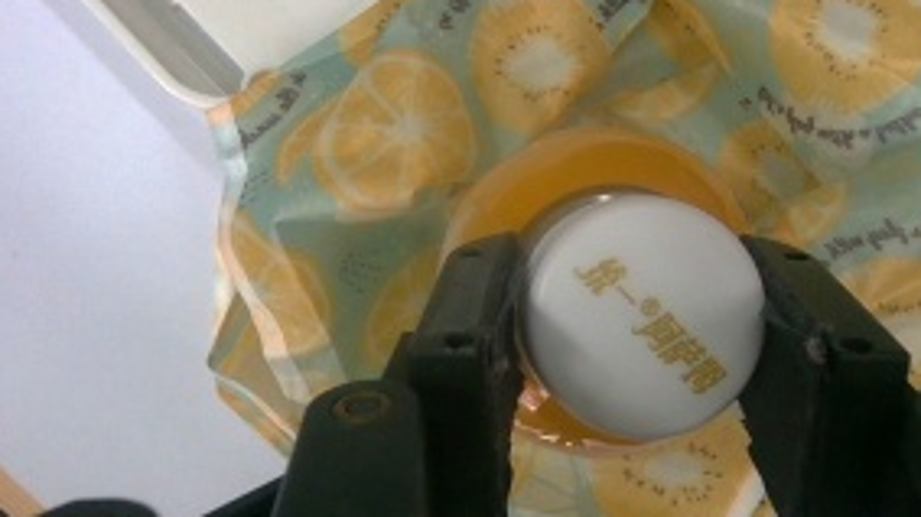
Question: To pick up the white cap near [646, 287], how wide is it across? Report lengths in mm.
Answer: 32 mm

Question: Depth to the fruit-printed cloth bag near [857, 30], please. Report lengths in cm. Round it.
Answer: 21 cm

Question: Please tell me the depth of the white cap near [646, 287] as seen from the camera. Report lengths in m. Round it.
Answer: 0.09 m

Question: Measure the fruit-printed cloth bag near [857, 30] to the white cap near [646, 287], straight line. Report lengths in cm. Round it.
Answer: 15 cm

